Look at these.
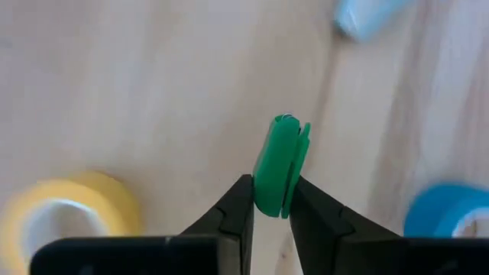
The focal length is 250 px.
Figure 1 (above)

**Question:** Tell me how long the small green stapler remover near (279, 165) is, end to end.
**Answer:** 1.5 inches

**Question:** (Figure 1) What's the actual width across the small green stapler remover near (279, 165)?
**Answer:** 0.7 inches

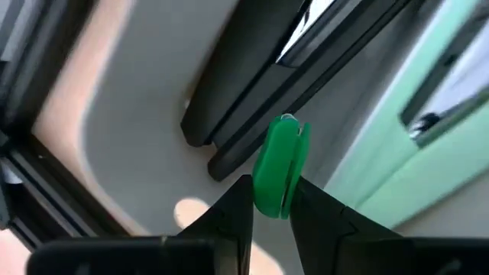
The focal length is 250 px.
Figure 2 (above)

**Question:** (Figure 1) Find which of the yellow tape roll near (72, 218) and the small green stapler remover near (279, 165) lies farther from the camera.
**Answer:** the yellow tape roll

